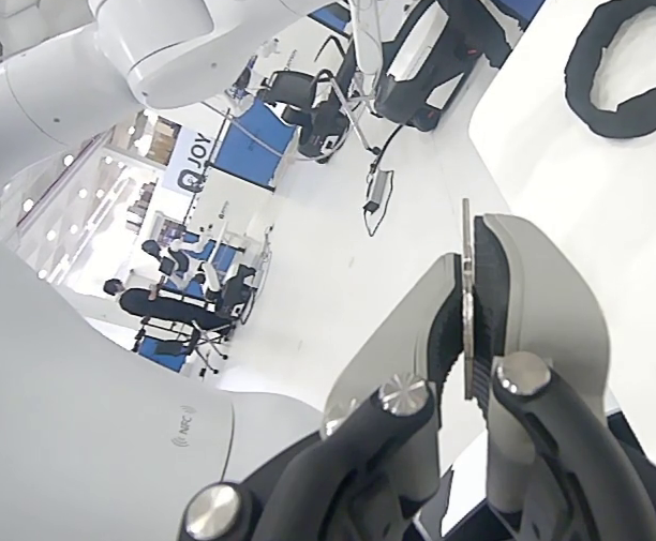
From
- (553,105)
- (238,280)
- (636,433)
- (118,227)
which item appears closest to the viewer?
(636,433)

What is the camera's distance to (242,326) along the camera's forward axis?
452.0 cm

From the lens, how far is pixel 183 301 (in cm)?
433.6

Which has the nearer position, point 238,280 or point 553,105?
point 553,105

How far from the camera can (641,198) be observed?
0.39 metres

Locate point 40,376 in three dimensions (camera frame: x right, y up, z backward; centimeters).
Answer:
(-20.0, -7.5, -41.0)

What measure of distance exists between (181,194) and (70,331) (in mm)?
5063

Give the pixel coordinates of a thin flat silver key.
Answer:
(466,233)

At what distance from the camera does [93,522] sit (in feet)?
1.27

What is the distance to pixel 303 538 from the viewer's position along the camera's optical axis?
2.65 inches

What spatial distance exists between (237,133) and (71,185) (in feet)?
6.54

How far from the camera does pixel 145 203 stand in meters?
5.64

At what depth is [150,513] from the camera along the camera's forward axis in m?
0.40

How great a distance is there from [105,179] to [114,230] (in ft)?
1.83

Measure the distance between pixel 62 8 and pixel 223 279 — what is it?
130.97 inches

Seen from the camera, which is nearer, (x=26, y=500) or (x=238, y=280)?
(x=26, y=500)

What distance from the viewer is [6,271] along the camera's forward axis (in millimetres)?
441

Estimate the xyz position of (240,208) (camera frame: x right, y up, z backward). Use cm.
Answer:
(-72.2, 54.7, -482.7)
